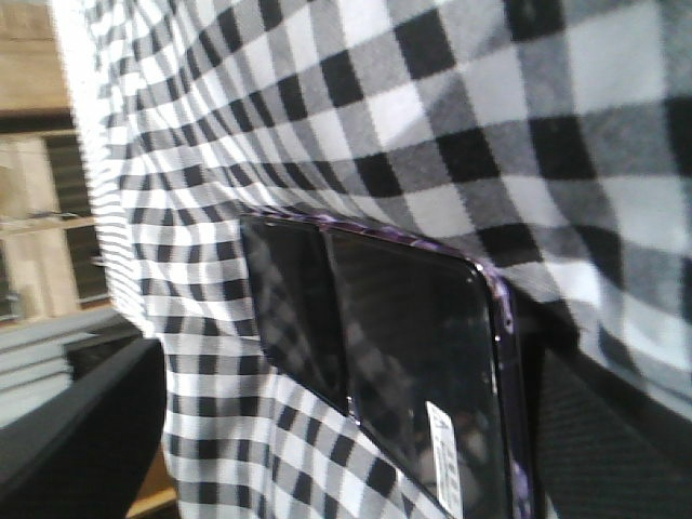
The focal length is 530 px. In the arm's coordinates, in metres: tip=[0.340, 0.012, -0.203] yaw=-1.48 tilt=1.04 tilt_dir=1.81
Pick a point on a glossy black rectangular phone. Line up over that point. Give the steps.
Glossy black rectangular phone: pixel (422, 357)
Spot straight below the gripper: (346, 374)
Error right in the picture ≈ 0.003 m
Error up in the picture ≈ 0.000 m
Picture right, in the arm's axes = (cos(yaw), sin(yaw)) = (cos(-1.48), sin(-1.48)) = (0.091, -0.996)
Picture up, in the arm's axes = (-sin(yaw), cos(yaw)) = (0.996, 0.091)
Move = error right × picture right + error up × picture up = 0.003 × (0.091, -0.996) + 0.000 × (0.996, 0.091) = (0.000, -0.003) m
New position = tip + move = (0.340, 0.012) + (0.000, -0.003) = (0.340, 0.009) m
Distance to move = √(0.000² + (-0.003)²) = 0.003 m
Already lined up (within 0.02 m)? 0.003 < 0.02, so yes
